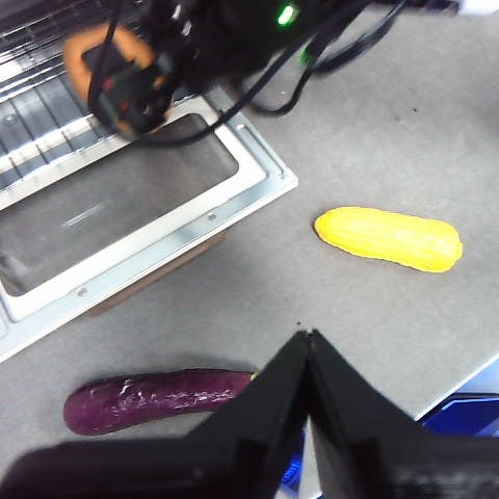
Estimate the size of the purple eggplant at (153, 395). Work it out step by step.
Physical span ≈ 14.7 cm
Edges: (63, 415), (251, 374)
Apparent span = √((251 − 63)² + (415 − 374)²) = 192 px
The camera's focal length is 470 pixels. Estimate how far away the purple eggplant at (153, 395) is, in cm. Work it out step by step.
Depth = focal length × physical span ÷ apparent span = 470 × 14.7 ÷ 192 = 36.0 cm
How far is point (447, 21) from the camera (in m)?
0.59
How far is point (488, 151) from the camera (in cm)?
51.2
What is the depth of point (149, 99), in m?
0.31
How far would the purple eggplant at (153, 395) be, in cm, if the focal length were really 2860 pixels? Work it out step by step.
Depth = focal length × physical span ÷ apparent span = 2860 × 14.7 ÷ 192 = 219.0 cm
